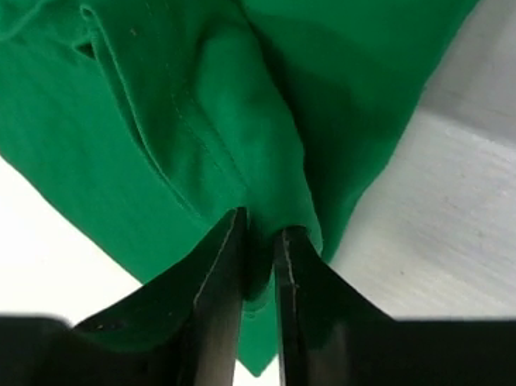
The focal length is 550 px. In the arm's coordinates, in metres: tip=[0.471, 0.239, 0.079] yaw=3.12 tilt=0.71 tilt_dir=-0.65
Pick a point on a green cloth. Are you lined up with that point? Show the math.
Green cloth: at (203, 10)
Spot straight below the gripper: (280, 205)
Gap right in the picture ≈ -0.046 m
Gap up in the picture ≈ 0.044 m
Picture right, in the arm's axes = (cos(yaw), sin(yaw)) = (cos(3.12), sin(3.12)) = (-1.000, 0.022)
Picture up, in the arm's axes = (-sin(yaw), cos(yaw)) = (-0.022, -1.000)
Move = gap right × picture right + gap up × picture up = -0.046 × (-1.000, 0.022) + 0.044 × (-0.022, -1.000) = (0.045, -0.045) m
New position = tip + move = (0.471, 0.239) + (0.045, -0.045) = (0.516, 0.194) m
Distance to move = √(0.045² + (-0.045)²) = 0.064 m
Lined up (within 0.02 m)? 0.064 ≥ 0.02, so no
